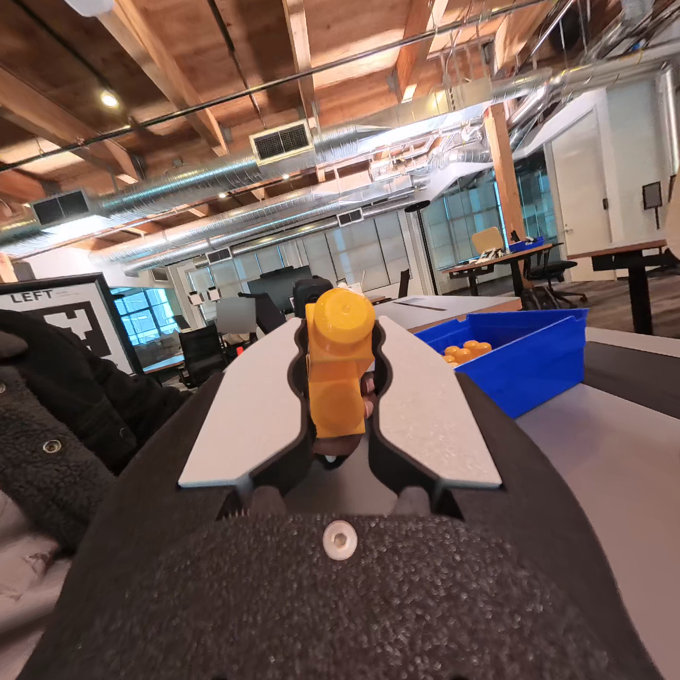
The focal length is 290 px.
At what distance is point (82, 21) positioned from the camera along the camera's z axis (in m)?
2.128

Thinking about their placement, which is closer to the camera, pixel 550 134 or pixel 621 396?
pixel 621 396

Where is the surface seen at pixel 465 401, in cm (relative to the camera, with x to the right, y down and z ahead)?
(3.6, 1.8, 8.3)

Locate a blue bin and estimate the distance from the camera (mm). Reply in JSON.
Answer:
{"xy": [522, 353], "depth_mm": 343}

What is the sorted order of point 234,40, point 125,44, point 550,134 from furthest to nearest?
1. point 550,134
2. point 234,40
3. point 125,44

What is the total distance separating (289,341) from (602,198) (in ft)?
19.537

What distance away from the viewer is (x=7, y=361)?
29.6 centimetres

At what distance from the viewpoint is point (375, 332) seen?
12.1cm

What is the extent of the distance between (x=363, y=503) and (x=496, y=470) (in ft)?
0.872

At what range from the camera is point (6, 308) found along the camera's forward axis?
0.646m

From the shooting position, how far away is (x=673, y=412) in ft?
0.974

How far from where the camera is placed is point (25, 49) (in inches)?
86.67

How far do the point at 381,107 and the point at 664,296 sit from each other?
13.068 ft

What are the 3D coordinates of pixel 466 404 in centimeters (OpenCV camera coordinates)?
(3.6, 1.8, 8.2)

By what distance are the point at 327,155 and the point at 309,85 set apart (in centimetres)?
71.0

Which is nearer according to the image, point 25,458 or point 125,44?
point 25,458

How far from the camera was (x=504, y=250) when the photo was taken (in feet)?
10.500

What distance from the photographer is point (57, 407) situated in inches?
12.05
